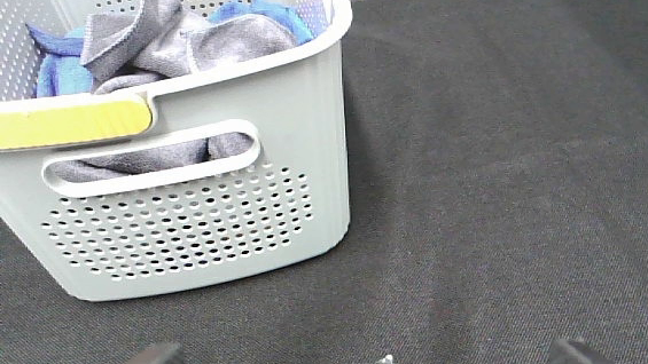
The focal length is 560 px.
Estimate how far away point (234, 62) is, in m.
0.455
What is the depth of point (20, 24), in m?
0.490
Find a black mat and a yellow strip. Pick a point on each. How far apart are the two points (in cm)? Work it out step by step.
Black mat: at (516, 156), depth: about 52.3 cm
Yellow strip: at (75, 124), depth: about 29.0 cm
Difference in the image plane: about 28.7 cm
Depth difference = 52.3 - 29.0 = 23.3 cm
Total distance = sqrt(difference in the image plane^2 + depth difference^2) = sqrt(28.7^2 + 23.3^2) = 37.0 cm
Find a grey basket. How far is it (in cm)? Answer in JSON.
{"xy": [196, 229], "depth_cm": 38.2}
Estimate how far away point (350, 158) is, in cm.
53.0
